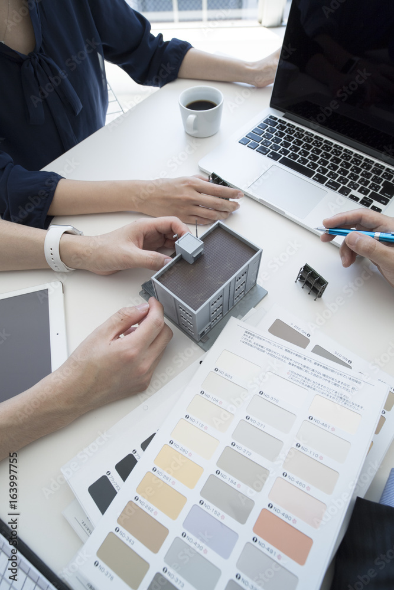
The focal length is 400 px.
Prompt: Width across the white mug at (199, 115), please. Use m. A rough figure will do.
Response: 0.08 m

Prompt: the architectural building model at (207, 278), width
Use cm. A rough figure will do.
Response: 8 cm

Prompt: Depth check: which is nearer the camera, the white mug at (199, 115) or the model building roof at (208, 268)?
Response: The model building roof

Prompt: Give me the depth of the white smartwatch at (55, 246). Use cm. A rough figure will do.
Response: 50 cm

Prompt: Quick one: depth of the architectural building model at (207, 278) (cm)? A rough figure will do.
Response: 41 cm

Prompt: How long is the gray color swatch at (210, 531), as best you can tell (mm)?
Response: 49 mm

